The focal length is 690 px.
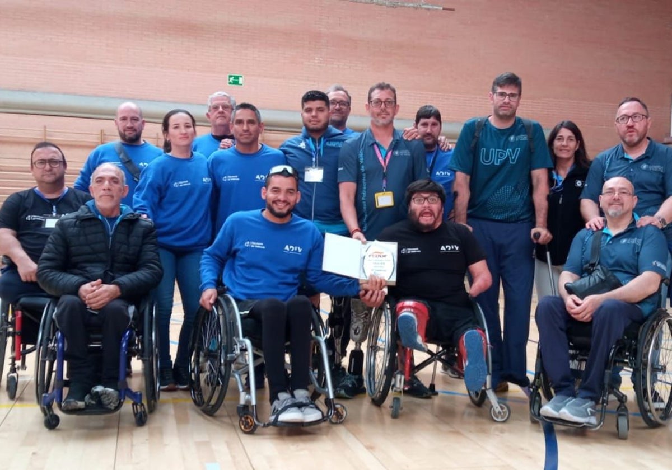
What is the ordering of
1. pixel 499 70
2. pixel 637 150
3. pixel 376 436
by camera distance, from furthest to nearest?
pixel 499 70, pixel 637 150, pixel 376 436

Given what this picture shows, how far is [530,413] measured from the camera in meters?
3.16

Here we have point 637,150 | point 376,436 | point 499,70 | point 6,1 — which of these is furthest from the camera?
point 499,70

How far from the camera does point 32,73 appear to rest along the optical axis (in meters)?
9.14

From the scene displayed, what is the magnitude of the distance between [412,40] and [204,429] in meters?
8.57

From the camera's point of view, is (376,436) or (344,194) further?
(344,194)

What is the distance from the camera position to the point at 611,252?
317 cm

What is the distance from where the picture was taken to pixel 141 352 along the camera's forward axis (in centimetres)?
303

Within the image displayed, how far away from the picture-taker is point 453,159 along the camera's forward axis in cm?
362

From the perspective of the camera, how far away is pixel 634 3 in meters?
11.1

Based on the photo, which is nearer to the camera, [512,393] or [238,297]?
[238,297]

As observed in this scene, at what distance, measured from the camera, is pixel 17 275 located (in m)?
3.40

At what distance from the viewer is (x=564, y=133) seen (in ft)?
12.1

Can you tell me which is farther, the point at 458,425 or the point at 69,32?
the point at 69,32

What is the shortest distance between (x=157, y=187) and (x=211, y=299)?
0.81m

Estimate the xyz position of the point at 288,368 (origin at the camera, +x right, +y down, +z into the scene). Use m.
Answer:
(-0.24, 0.66, 3.40)

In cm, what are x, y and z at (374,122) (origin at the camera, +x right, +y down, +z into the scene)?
(20, -58, 357)

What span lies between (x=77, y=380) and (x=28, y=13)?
781cm

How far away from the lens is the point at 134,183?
388 cm

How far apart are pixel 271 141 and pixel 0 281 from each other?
23.3ft

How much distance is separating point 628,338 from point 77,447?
7.59 ft

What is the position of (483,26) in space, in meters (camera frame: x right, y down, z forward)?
(2.28, -3.23, 10.66)

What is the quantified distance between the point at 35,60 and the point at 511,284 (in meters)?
7.86
